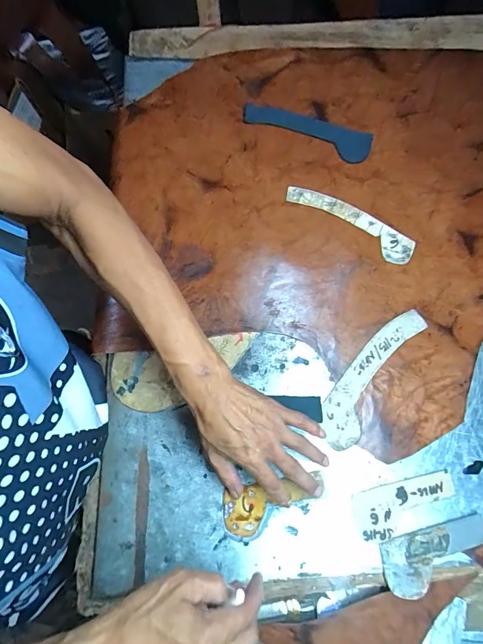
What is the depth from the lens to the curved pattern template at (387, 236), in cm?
50.8
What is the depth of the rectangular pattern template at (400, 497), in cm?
40.5
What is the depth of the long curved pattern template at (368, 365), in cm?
44.6
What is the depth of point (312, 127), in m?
0.538
